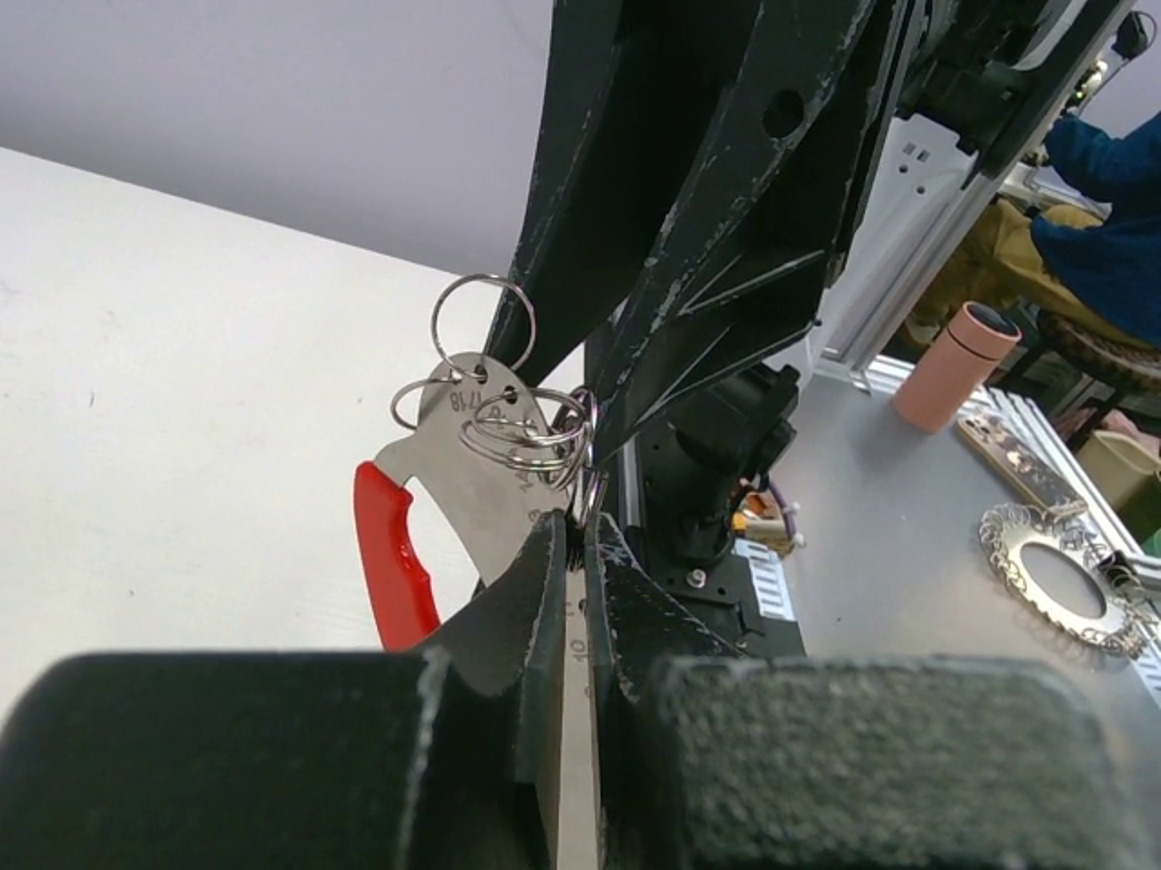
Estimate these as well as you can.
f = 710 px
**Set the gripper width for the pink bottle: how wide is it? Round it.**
6 cm

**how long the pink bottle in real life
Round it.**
14 cm

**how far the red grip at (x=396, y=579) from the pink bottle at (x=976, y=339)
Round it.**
70 cm

